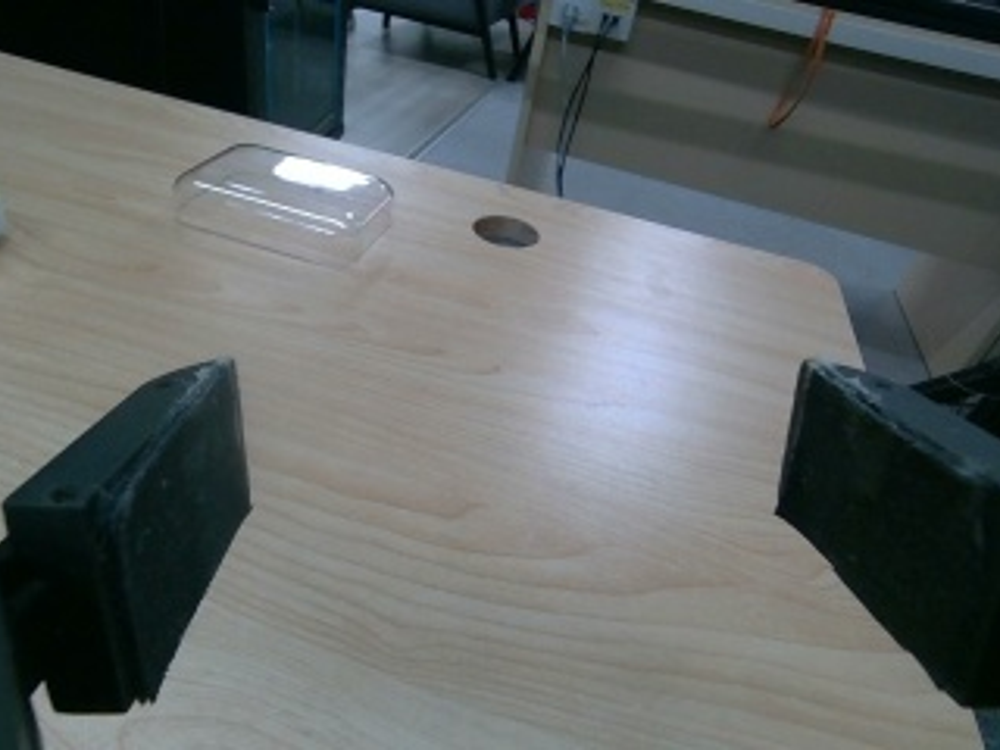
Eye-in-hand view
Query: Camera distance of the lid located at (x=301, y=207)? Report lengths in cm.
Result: Roughly 42.8 centimeters.
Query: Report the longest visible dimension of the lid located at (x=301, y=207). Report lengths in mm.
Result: It measures roughly 128 millimeters.
